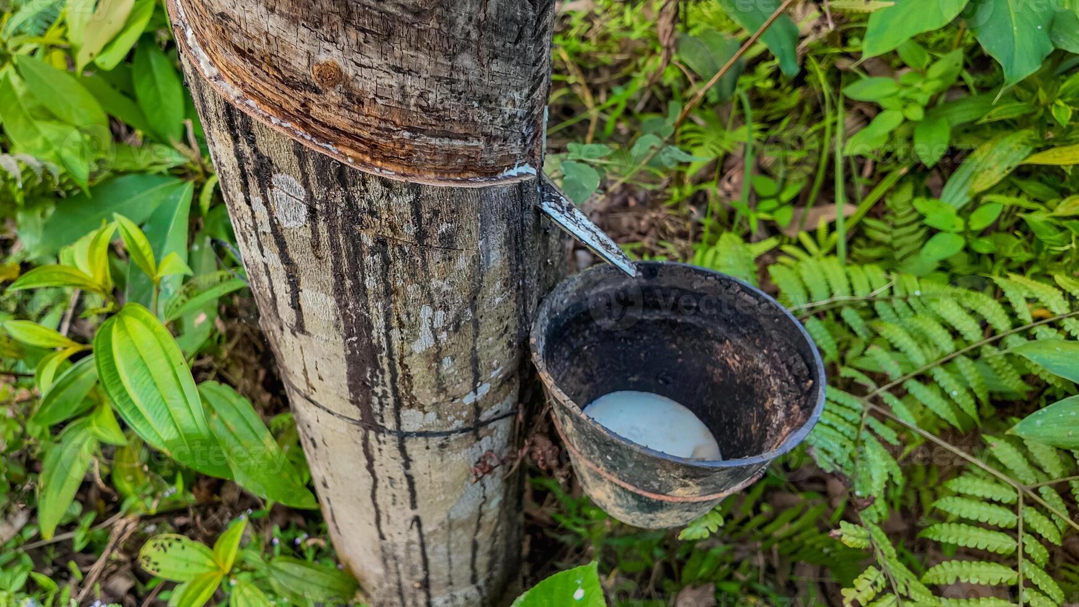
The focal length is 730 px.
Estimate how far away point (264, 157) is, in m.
0.285
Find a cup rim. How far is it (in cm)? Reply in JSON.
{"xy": [654, 453], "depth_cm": 32.6}
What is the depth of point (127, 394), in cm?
39.1
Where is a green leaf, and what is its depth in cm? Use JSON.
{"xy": [157, 389], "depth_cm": 38.9}
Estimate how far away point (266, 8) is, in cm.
24.5
